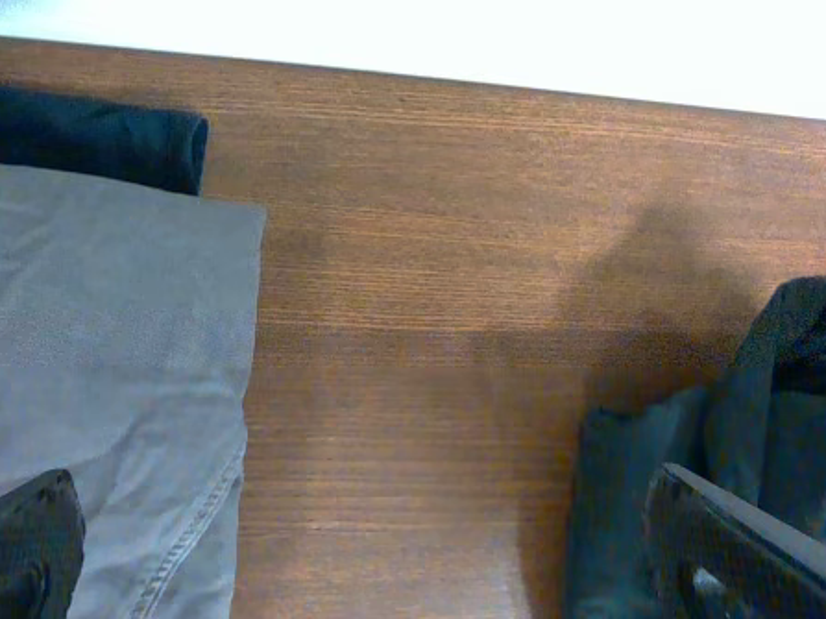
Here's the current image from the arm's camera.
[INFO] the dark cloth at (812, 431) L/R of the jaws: Right
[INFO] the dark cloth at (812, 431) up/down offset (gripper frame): Down: 12.1 cm
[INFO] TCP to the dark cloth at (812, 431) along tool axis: 16.2 cm
